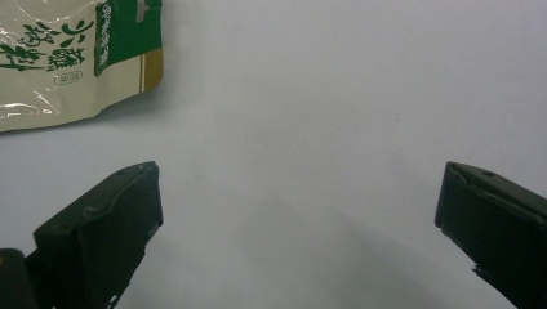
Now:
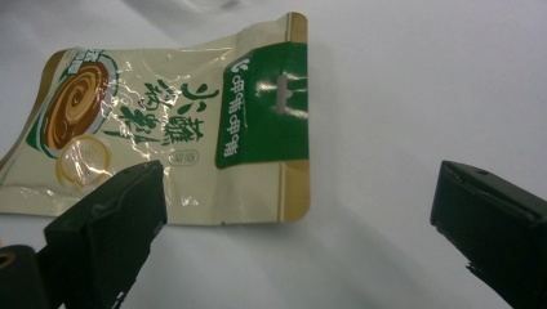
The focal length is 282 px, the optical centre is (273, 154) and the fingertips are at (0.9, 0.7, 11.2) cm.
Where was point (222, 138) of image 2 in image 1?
[97, 53]
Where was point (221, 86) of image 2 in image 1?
[94, 17]
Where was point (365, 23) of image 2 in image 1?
out of view
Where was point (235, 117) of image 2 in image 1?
[106, 35]
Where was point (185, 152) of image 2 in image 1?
[70, 73]
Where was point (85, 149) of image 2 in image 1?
out of view
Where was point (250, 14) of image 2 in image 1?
out of view
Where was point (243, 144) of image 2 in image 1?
[112, 51]
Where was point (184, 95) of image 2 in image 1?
[65, 32]
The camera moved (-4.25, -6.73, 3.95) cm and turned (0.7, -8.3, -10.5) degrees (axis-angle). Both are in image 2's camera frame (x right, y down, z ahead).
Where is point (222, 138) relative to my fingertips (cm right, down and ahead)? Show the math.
In image 1: (97, 53)
Lens distortion: small
With the camera's turn undone = (97, 53) rotated by (-0.7, 8.3, 10.5) degrees = (169, 39)
Shift in y = 39 − 138 = -99 px
Pixels from centre = 39 − 154 = -115 px
Depth = (focal length × move down − pixels from centre × move ahead) / shift = (282 × (-6.73) − (-115) × 3.95) / (-99) = (-1897.86 − (-454.25)) / (-99) = -1443.61 / (-99) = 14.6 cm
Right of the camera = (x − centre x) × depth / focal length = (222 − 273) × 14.6 / 282 = -2.6 cm
Down from the camera = (y − centre y) × depth / focal length = (138 − 154) × 14.6 / 282 = -0.8 cm
Offset = (right, down, depth) − fingertips = (-2.6, -0.8, 14.6) − (0.9, 0.7, 11.2) = (-3.5, -1.5, 3.4) cm
If I closed now, would that point be between the fingertips? no
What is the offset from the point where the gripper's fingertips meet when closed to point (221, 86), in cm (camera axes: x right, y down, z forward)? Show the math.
In image 1: (94, 17)
Lens distortion: small
With the camera's turn undone = (94, 17) rotated by (-0.7, 8.3, 10.5) degrees = (172, 6)
Shift in y = 6 − 86 = -80 px
Pixels from centre = 6 − 154 = -148 px
Depth = (focal length × move down − pixels from centre × move ahead) / shift = (282 × (-6.73) − (-148) × 3.95) / (-80) = (-1897.86 − (-584.6)) / (-80) = -1313.26 / (-80) = 16.4 cm
Right of the camera = (x − centre x) × depth / focal length = (221 − 273) × 16.4 / 282 = -3.0 cm
Down from the camera = (y − centre y) × depth / focal length = (86 − 154) × 16.4 / 282 = -4.0 cm
Offset = (right, down, depth) − fingertips = (-3.0, -4.0, 16.4) − (0.9, 0.7, 11.2) = (-3.9, -4.7, 5.2) cm
If I closed now, would that point be between the fingertips? no
